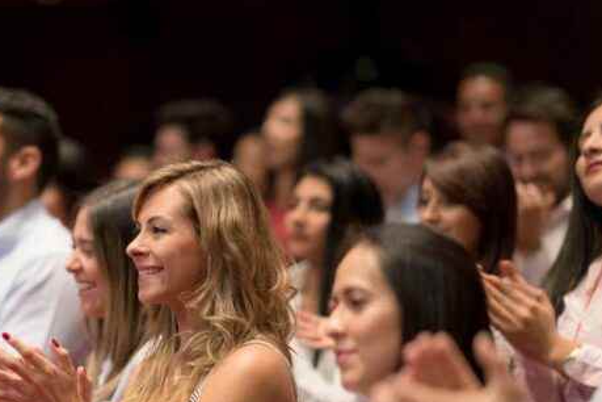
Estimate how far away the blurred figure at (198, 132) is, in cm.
629.7
